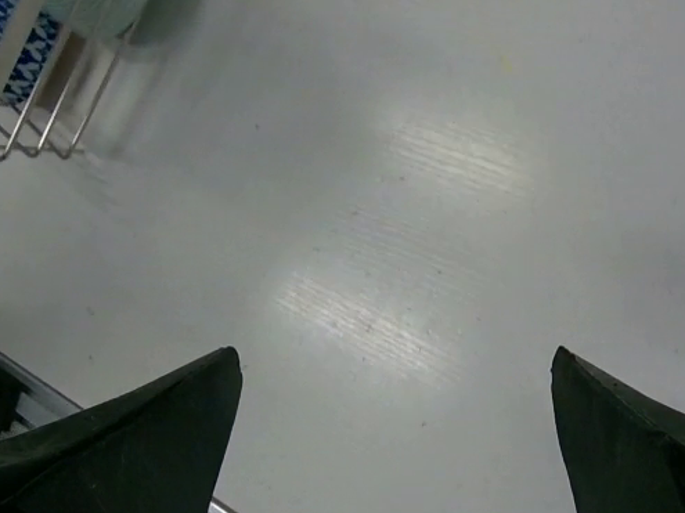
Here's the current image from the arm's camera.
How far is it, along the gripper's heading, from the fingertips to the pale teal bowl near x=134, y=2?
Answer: Around 33.0 cm to go.
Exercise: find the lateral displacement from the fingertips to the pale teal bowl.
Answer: That's 19.8 cm left.
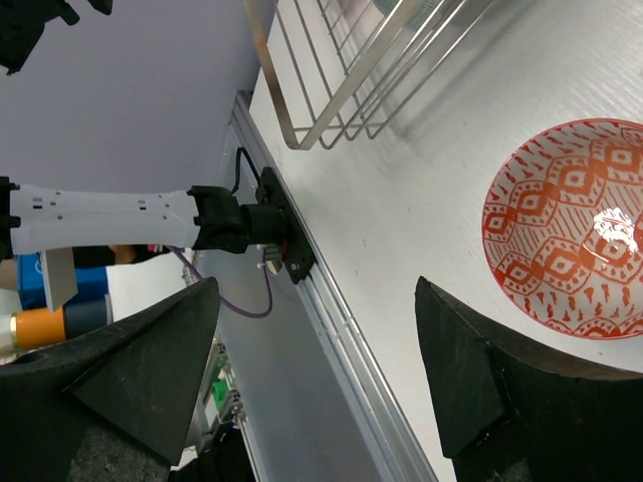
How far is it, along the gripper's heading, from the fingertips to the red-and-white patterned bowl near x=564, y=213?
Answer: Around 9.1 cm to go.
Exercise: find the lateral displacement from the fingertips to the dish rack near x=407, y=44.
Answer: That's 7.7 cm right.
